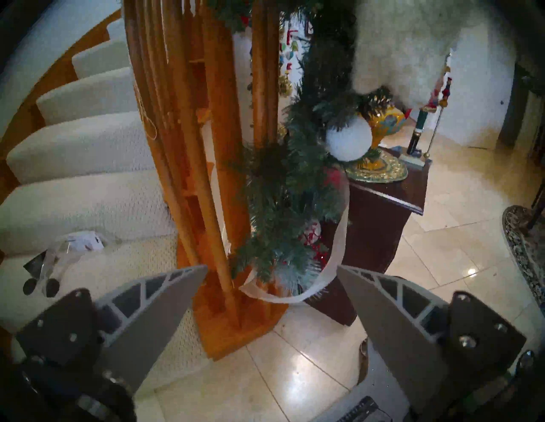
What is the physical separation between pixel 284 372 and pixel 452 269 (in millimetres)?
1146

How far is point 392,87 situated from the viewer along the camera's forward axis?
122 mm

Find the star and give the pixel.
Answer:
(413, 44)

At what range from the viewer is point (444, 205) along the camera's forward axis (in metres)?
1.600

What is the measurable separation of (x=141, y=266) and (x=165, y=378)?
0.399 metres

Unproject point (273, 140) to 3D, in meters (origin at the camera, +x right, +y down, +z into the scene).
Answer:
(0.003, -0.104, 0.298)

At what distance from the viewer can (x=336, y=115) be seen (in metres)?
0.220

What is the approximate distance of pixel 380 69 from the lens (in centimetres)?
12.5

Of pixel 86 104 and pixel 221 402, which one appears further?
pixel 86 104

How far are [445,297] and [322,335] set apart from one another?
0.734 m

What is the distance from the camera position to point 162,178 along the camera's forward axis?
372 millimetres

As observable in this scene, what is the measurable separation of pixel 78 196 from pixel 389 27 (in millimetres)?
946

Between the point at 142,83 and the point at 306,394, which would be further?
the point at 306,394

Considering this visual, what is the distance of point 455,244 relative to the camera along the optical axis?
49.41 inches

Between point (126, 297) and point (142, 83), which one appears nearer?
point (126, 297)

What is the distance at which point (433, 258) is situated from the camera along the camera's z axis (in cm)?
117.2

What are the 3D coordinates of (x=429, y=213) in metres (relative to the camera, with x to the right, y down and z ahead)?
(1.245, 0.013, 1.507)

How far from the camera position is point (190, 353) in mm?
636
